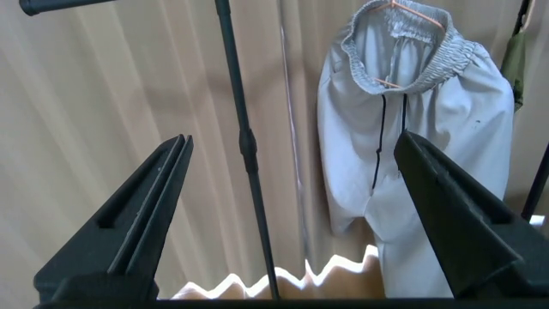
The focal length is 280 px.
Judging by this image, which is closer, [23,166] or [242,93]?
[242,93]

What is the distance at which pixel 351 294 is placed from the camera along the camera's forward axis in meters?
1.15

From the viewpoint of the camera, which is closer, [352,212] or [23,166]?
[352,212]

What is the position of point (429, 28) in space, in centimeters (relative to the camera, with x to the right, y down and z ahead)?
(27.4, -22.2, 47.6)

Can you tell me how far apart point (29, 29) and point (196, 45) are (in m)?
0.42

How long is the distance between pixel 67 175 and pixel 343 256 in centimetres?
110.3

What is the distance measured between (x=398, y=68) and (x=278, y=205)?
66.7 cm

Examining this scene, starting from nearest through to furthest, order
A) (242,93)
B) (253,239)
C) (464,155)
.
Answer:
(464,155), (242,93), (253,239)

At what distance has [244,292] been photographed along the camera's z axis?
122.6 centimetres

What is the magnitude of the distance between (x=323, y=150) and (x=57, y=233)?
1.03 meters

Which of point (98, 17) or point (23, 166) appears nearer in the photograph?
point (98, 17)

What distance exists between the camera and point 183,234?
43.10 inches

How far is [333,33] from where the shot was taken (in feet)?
2.44

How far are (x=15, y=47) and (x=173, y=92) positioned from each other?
410 millimetres

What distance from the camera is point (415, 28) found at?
492 millimetres

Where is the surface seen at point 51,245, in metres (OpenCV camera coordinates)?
(-0.844, 0.342, 1.067)

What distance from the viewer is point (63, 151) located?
88.0cm

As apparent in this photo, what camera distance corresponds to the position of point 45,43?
2.387 ft

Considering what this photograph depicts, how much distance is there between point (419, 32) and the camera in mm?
489

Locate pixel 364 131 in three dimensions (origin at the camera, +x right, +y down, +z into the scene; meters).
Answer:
(0.209, -0.056, 0.624)

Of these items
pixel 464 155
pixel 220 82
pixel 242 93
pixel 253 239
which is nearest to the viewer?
pixel 464 155

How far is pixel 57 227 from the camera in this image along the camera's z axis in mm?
1027

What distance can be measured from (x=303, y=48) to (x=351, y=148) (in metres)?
0.31
